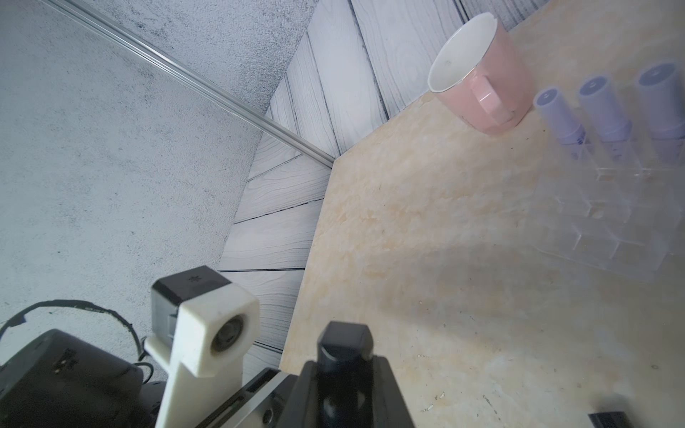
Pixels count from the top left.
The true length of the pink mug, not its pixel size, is 4.9 inches.
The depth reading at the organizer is 8.1 inches.
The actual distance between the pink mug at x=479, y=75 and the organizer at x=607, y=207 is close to 6.3 inches.
